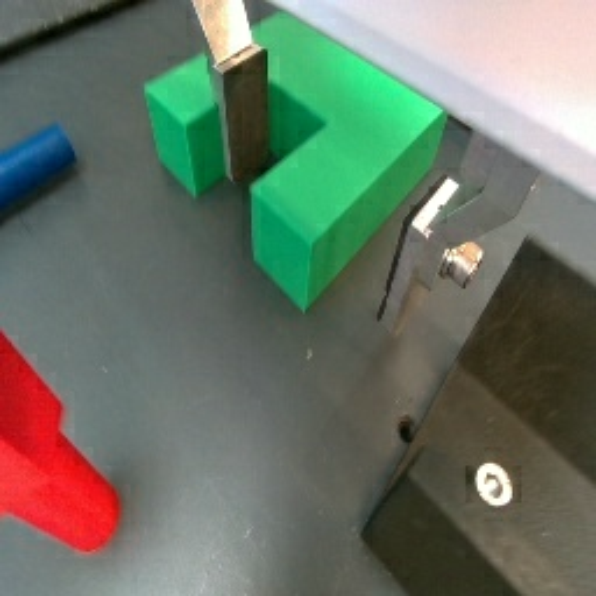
I want to know how far the spot at pixel (543, 522) is from the camera. [cm]
10.8 centimetres.
Distance of the spot at pixel (543, 522) relative to the spot at pixel (108, 338)? [cm]
Straight line: 15.2 centimetres.
If you measured from the camera, how much farther would the spot at pixel (208, 189) be than the spot at pixel (476, 369)? [cm]
About 4.7 centimetres further away.
